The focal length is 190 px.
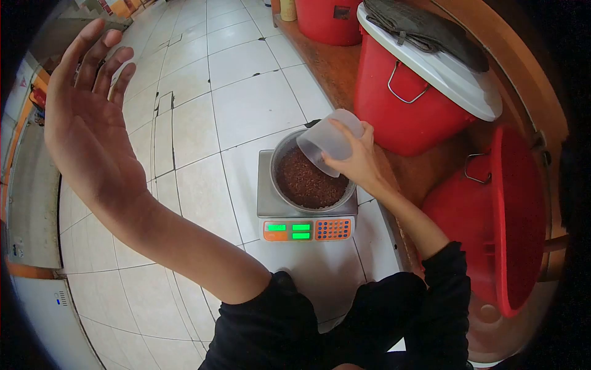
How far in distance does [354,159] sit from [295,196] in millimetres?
238

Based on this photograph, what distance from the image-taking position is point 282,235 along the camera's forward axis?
62.8 centimetres

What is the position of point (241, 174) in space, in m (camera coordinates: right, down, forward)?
(-0.172, -0.038, 0.747)

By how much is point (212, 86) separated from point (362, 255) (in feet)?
3.644

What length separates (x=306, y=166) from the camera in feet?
1.810

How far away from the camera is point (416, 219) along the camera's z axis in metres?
0.271

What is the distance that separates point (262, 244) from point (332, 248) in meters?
0.252

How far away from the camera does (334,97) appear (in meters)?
0.728

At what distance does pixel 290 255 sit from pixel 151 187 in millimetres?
717

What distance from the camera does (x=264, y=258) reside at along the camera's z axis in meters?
0.665

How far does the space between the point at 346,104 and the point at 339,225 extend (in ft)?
1.599

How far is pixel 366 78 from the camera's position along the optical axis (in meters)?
0.481

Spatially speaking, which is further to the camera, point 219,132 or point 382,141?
point 219,132

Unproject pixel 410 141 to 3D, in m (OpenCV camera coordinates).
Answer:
(0.410, -0.137, 0.508)

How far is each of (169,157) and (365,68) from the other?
2.987 feet

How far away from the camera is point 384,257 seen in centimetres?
63.1

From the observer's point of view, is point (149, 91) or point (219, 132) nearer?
point (219, 132)

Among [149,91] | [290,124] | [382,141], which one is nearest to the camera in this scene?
[382,141]

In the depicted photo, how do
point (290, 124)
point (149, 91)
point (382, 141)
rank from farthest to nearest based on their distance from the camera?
point (149, 91), point (290, 124), point (382, 141)

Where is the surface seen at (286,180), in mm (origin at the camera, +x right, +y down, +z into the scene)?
(4, -10, 544)

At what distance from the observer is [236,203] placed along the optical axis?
72.5 centimetres

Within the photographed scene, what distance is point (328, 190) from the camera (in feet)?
1.775
